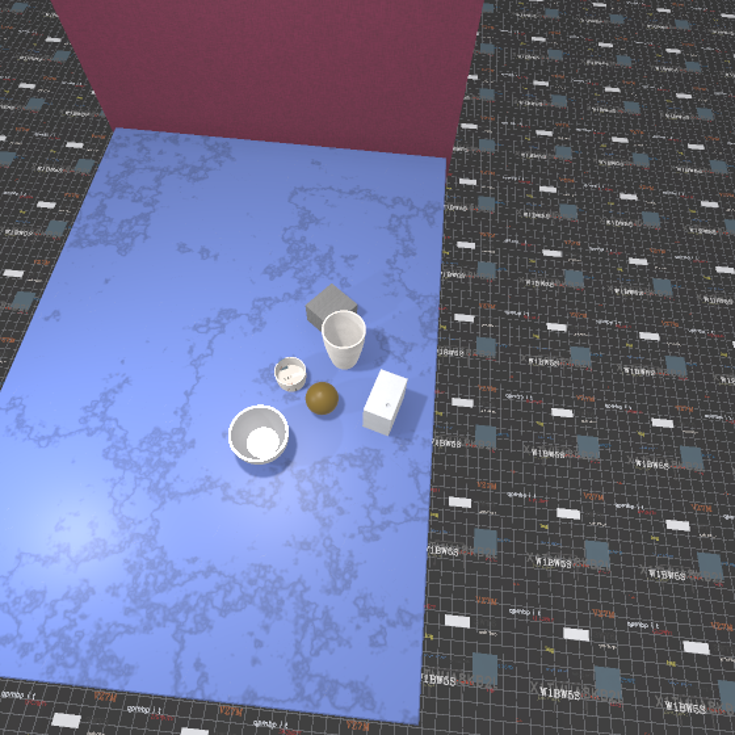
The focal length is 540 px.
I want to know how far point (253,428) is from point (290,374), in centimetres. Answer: 12
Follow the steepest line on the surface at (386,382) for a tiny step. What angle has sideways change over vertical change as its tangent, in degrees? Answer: 90
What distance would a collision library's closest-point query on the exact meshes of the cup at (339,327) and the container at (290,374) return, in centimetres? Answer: 5
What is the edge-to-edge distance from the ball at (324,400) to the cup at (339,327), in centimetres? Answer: 4
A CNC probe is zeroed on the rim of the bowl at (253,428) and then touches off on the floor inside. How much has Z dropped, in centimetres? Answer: 5
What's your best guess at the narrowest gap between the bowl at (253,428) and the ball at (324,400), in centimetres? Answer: 5
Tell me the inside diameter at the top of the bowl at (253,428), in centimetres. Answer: 9
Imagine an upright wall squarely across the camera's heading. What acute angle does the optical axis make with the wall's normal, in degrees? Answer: 64
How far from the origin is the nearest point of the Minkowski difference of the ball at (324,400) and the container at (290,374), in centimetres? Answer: 2
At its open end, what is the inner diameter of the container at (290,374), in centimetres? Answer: 5
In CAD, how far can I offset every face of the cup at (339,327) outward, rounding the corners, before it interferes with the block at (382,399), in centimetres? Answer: 5
